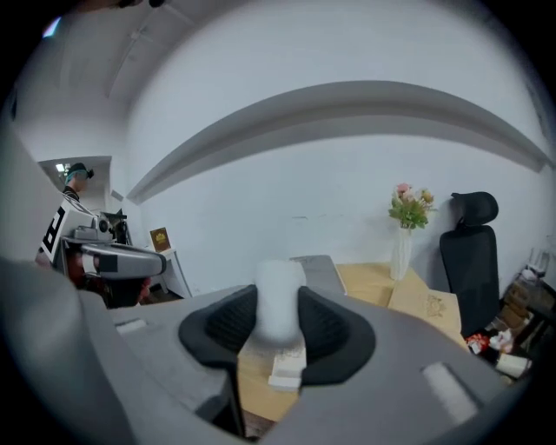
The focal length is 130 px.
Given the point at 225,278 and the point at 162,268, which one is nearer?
the point at 162,268

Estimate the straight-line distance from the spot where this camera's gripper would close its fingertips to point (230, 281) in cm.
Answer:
99.5

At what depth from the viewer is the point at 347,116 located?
19.14 inches

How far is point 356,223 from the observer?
578 mm

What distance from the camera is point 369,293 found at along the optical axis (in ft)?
1.328

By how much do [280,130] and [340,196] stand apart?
18.26 inches

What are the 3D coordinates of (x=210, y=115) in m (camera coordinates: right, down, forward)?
(-0.346, -0.574, 0.526)

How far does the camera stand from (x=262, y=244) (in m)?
0.778

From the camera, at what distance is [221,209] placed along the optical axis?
835mm

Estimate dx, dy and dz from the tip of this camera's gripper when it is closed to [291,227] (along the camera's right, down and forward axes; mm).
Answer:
(86, -38, 589)

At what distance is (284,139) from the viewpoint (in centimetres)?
61.3

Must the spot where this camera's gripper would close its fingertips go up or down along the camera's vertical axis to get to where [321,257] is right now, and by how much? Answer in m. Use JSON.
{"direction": "down", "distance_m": 0.100}

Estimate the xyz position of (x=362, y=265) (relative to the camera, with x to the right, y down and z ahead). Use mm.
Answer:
(433, 207, 576)

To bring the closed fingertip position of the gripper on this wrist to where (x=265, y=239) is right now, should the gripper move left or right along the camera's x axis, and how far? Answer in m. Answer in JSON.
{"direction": "left", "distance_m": 0.060}

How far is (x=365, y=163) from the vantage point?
512mm

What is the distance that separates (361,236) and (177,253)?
159.6 centimetres

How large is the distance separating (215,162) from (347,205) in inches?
33.32

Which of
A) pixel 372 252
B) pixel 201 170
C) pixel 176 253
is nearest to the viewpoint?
pixel 372 252

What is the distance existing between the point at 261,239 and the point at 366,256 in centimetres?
58.9

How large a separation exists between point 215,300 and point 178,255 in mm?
1513

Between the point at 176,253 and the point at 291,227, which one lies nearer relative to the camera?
the point at 291,227

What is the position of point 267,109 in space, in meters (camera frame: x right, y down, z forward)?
(-0.046, -0.545, 0.506)

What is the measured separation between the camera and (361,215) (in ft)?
1.849

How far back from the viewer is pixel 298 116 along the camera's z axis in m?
0.561

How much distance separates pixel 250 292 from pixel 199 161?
105.9cm

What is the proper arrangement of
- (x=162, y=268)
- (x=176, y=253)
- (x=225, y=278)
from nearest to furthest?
(x=162, y=268)
(x=225, y=278)
(x=176, y=253)
